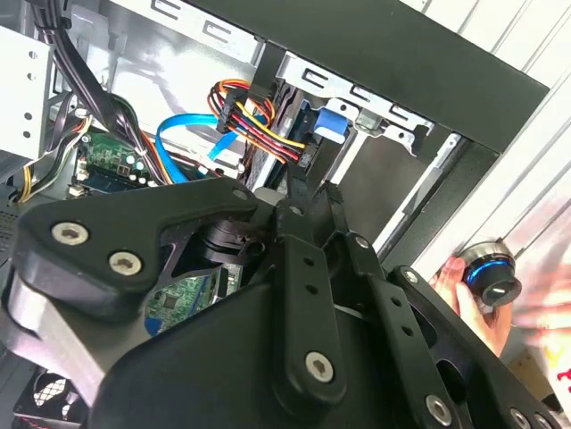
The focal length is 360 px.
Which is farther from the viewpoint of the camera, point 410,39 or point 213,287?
point 213,287

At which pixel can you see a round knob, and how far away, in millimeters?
(489, 273), 407 millimeters

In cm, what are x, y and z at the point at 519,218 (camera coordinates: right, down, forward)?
(28.2, 0.7, 41.9)

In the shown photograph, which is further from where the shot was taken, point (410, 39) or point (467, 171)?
point (467, 171)

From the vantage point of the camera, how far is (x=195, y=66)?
1.023 feet

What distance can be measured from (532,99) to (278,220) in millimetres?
144

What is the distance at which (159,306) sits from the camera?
441 millimetres

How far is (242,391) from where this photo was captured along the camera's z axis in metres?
0.060

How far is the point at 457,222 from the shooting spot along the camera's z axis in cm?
41.7

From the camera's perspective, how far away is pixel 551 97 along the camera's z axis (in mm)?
343

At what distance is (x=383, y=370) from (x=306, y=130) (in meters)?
0.140

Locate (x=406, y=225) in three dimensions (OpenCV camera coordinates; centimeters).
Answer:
(7.0, 0.7, 20.3)

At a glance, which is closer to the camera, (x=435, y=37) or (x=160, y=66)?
(x=435, y=37)

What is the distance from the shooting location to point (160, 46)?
30.1 cm

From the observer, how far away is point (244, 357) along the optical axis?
0.216 ft

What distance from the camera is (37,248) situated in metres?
0.062

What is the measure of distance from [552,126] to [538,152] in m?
0.029

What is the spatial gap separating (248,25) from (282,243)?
10.0 cm
